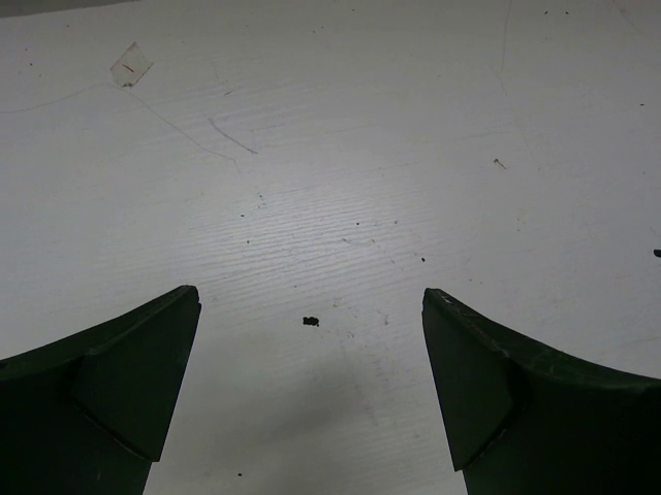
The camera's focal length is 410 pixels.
Of point (543, 431) and point (584, 37), the one farther from the camera is point (584, 37).
A straight line from point (498, 155) to point (584, 37) would be 5.0 in long.
The depth at point (600, 370) is 3.0 in.
The depth at point (498, 155) is 11.5 in.
Point (125, 271) is at a depth of 10.1 in.
From the viewpoint of this photo, point (374, 391) is 10.1 in away.
From where the picture was taken, point (318, 187) is about 10.8 in away.
The 3D distance between point (600, 370) and point (125, 271) comes to 9.9 in.
